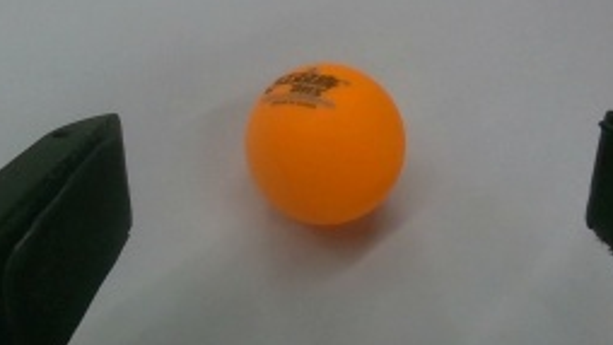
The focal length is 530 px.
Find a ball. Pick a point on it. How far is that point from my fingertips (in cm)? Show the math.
Where the fingertips would meet: at (351, 138), depth ≈ 11.4 cm
Ball: at (327, 143), depth ≈ 11.6 cm
Ahead = object depth − fingertip depth = 11.6 − 11.4 = 0.2 cm
Right of the fingertips ≈ -0.5 cm
Down from the fingertips ≈ 0.1 cm
Total distance = √(ahead² + right² + down²) = √(0.2² + (-0.5)² + 0.1²) = 0.5 cm
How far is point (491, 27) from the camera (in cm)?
20.5
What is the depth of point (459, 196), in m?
0.15
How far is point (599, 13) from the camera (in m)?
0.22
